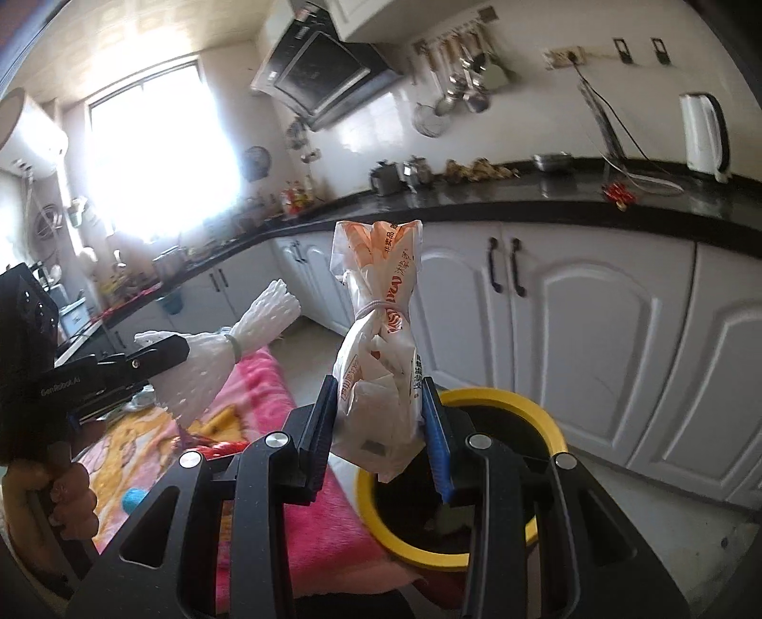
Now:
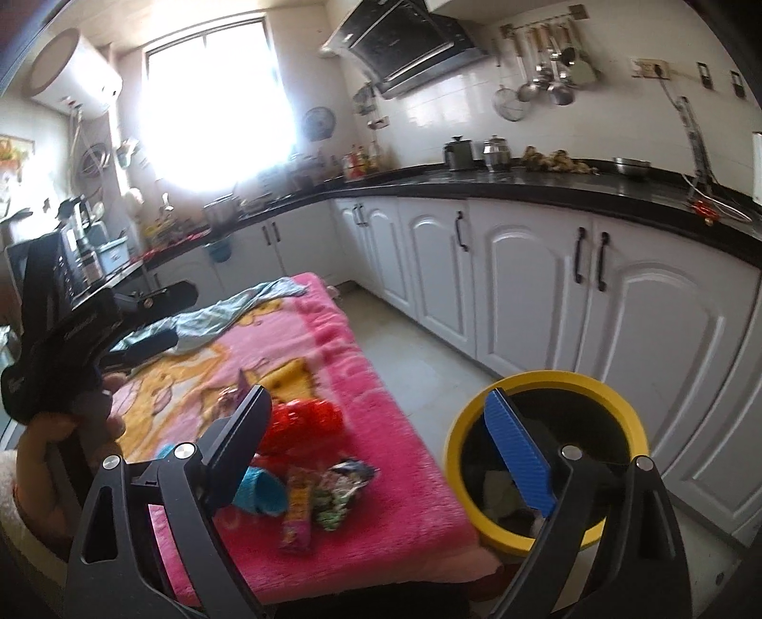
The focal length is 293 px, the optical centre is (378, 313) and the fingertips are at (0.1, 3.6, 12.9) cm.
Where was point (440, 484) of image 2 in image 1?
[339, 508]
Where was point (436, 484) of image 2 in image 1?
[335, 508]
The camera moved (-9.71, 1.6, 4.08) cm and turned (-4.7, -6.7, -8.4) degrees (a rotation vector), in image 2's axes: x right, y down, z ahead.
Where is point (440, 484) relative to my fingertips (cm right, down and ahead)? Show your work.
Match in image 1: (339, 508)
Lens distortion: too large to triangulate
Estimated depth ≈ 23.7 cm
Right of the camera ≈ 5.8 cm
Down from the camera ≈ 16.1 cm
From the fingertips = (right, down, depth) − fingertips = (5.8, 16.1, 23.7) − (0.1, 3.6, 12.9) = (5.7, 12.5, 10.8) cm
Between the fingers? no
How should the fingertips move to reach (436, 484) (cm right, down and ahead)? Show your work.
Match in image 1: (335, 508)
Lens distortion: too large to triangulate
Estimated depth ≈ 23.7 cm
Right of the camera ≈ 5.5 cm
Down from the camera ≈ 16.1 cm
From the fingertips = (right, down, depth) − fingertips = (5.5, 16.1, 23.7) − (0.1, 3.6, 12.9) = (5.4, 12.5, 10.8) cm
Between the fingers? no
